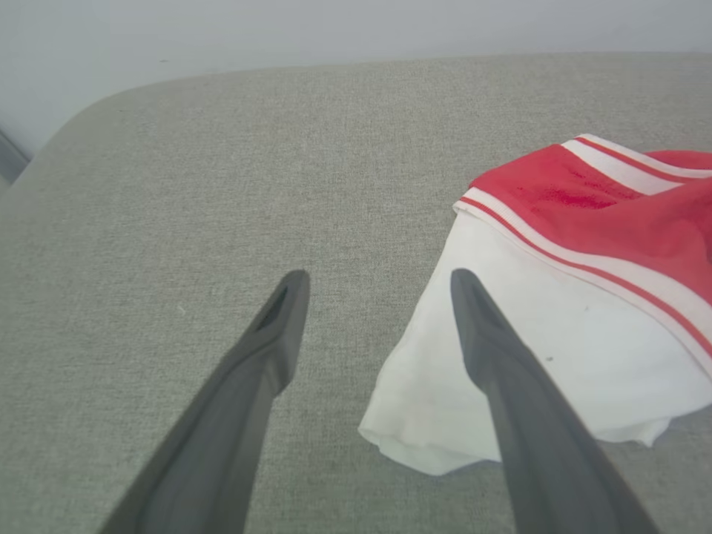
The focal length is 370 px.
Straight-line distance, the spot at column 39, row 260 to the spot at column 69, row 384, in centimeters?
Around 9.8 cm.
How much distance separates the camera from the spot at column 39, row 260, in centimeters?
It's roughly 23.7 cm from the lens.
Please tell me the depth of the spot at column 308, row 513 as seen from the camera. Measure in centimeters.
Roughly 14.1 cm.
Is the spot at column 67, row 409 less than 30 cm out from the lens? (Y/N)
Y
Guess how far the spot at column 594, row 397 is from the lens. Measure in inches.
I'd say 5.2 in.
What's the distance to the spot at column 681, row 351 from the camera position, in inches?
It's 5.0 in away.
